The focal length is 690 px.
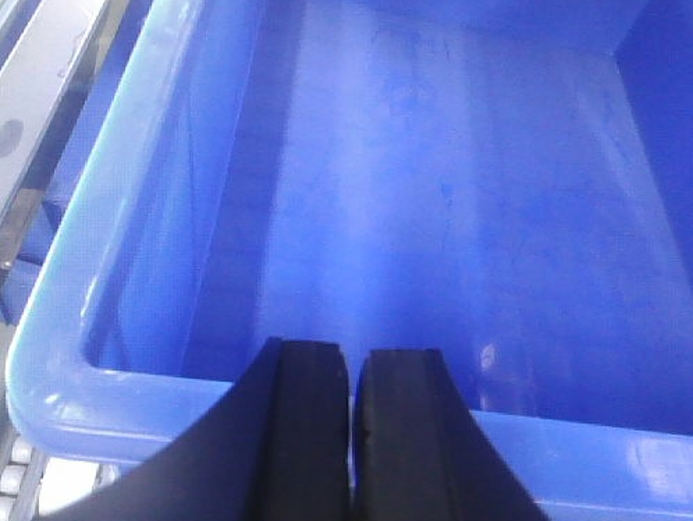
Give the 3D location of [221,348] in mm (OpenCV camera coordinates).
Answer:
(-65, 46, 357)

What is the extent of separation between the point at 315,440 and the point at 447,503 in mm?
21

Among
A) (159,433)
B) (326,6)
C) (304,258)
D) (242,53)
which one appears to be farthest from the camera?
(326,6)

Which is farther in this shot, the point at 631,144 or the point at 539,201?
the point at 631,144

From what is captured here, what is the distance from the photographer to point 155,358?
0.27 meters

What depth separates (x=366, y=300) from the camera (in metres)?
0.40

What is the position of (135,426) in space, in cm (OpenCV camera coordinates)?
(-4.9, 3.9, 16.2)

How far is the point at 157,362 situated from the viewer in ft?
0.91

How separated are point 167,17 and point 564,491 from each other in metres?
0.21

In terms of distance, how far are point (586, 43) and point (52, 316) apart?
54.2 cm

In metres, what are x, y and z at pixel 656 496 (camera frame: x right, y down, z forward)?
(0.078, 0.059, 0.176)

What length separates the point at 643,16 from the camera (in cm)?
55.9

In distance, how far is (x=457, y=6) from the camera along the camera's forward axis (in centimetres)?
57.1

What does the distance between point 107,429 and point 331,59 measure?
0.42 metres

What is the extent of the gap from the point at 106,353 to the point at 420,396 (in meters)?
0.12

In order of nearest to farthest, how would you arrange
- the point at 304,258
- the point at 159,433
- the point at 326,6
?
the point at 159,433 → the point at 304,258 → the point at 326,6

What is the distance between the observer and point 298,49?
20.70 inches

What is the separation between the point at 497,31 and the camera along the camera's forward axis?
58.6cm

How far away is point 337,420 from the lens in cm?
9.9

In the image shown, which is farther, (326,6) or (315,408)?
(326,6)

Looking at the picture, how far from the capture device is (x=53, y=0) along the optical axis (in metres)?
0.47

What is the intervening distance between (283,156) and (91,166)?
0.26 meters

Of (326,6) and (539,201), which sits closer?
(539,201)
